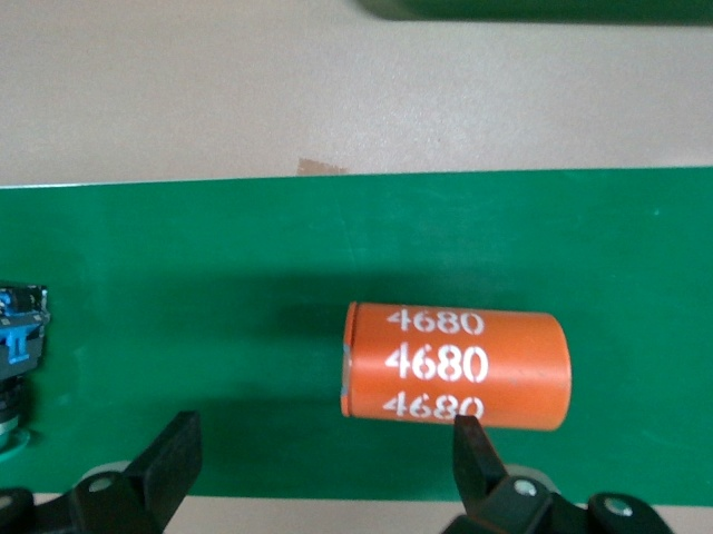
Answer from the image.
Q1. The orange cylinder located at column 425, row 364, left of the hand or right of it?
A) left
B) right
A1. B)

